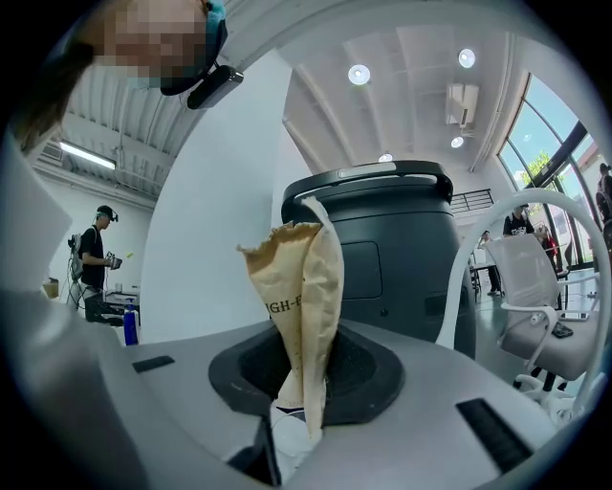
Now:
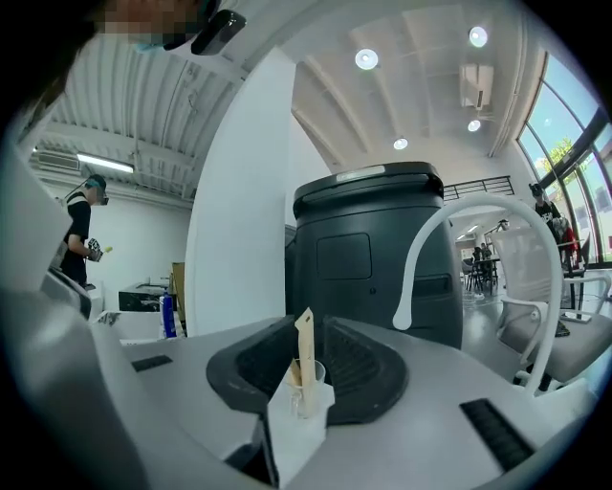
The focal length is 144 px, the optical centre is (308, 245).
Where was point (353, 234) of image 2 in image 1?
[356, 243]
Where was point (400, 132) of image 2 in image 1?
[385, 147]
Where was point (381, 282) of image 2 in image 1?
[391, 300]
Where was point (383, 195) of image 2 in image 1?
[389, 198]
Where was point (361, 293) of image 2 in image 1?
[368, 314]
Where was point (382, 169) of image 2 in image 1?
[393, 167]
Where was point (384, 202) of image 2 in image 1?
[391, 205]
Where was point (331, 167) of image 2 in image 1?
hidden
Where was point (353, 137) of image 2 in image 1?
[339, 151]
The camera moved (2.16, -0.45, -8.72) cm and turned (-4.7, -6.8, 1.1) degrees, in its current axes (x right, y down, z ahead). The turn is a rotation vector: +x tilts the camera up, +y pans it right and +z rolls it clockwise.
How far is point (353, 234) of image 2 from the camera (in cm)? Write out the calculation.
Same point in image 1: (356, 243)
Lens distortion: small
With the camera's turn undone = (356, 243) rotated by (4.7, 6.8, -1.1) degrees = (376, 230)
Disparity in x = 376 - 353 = 23 px
Pixels from centre = 376 - 308 = 68 px
Depth = (focal length * move right - pixels from centre * move ahead) / disparity = (144 * 2.16 - 68 * (-8.72)) / 23 = (311.04 - (-592.96)) / 23 = 904 / 23 = 39.3 cm
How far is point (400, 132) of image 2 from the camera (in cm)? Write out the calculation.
Same point in image 1: (385, 147)
Lens distortion: too large to triangulate
Depth ≈ 385.5 cm
